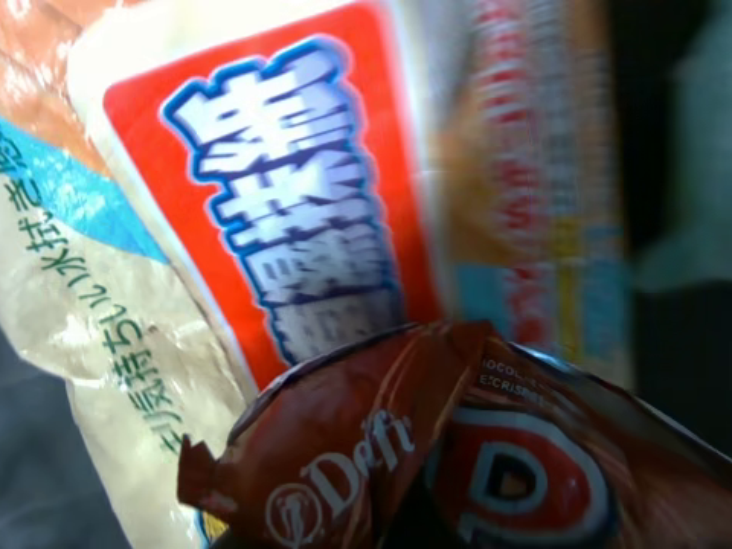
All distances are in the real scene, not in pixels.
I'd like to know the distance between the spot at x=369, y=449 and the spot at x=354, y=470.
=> 0.4 cm
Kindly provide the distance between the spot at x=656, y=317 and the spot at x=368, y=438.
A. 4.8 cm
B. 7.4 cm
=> B
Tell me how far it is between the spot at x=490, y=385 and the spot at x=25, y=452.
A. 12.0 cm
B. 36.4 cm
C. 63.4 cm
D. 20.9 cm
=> A
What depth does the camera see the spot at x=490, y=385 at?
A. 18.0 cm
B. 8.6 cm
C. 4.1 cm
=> B
